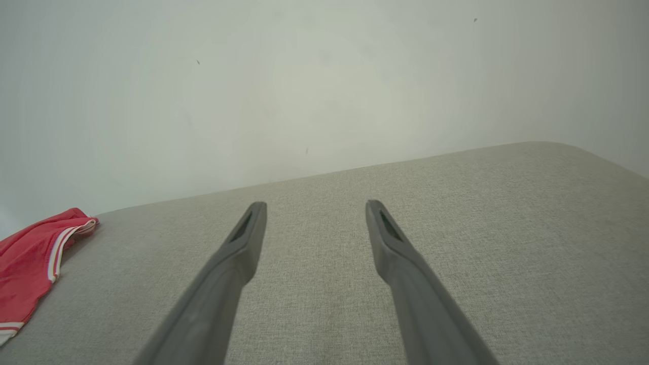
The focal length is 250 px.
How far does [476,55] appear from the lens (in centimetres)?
48.5

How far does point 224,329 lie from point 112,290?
1.079 feet

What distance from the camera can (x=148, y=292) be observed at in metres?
0.275

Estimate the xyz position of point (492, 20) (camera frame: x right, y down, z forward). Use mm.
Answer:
(316, -343, 454)

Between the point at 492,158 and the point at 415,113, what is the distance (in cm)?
21.7

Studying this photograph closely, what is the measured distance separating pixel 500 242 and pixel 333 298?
0.549 ft

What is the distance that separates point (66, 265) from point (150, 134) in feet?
1.251

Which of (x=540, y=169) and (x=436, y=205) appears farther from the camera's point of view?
(x=540, y=169)

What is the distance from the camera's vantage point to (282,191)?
1.416 feet

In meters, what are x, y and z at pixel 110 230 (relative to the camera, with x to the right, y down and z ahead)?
(-0.397, 0.053, 0.448)

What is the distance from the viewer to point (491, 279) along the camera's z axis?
0.671 ft

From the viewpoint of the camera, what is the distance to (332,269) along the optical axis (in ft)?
0.809

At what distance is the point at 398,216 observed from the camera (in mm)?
295

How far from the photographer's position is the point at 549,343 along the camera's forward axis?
15.9cm

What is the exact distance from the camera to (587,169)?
31.6 cm

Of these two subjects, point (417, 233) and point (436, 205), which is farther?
point (436, 205)

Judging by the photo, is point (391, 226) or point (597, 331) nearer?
point (391, 226)
